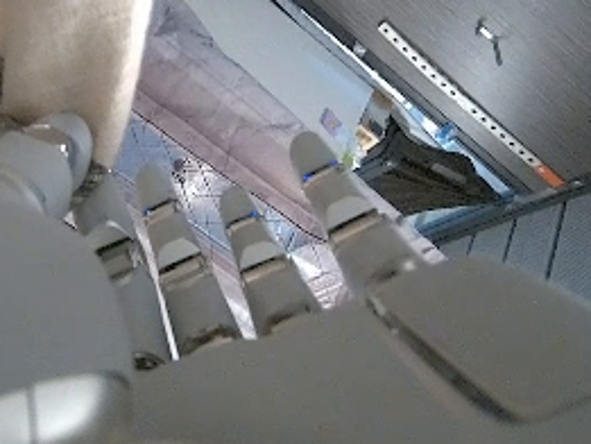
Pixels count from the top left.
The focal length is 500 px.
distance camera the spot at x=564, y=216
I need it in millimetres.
2148mm
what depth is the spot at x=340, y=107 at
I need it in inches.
78.3in
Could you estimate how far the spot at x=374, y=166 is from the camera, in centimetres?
211.1cm
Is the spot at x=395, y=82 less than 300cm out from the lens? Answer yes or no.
yes
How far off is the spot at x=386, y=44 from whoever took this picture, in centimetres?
191.9cm
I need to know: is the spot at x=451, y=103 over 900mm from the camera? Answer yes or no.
yes
